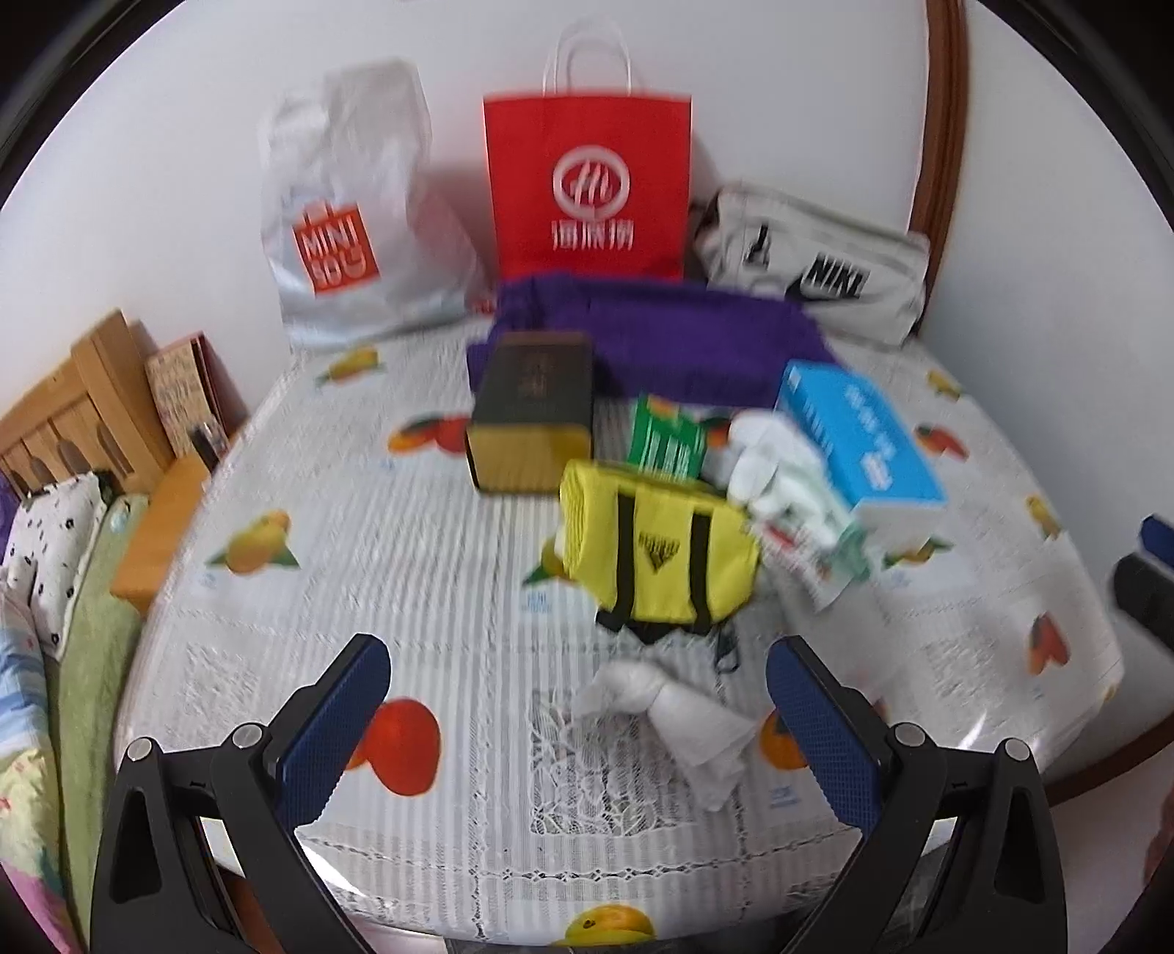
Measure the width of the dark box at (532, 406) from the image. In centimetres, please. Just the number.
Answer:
7.5
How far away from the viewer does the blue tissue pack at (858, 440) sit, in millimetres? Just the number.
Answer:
264
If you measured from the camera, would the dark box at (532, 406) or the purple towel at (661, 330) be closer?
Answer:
dark box
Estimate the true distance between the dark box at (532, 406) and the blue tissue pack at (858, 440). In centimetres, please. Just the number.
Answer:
22.1
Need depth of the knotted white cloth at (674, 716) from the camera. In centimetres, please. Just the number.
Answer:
20.7
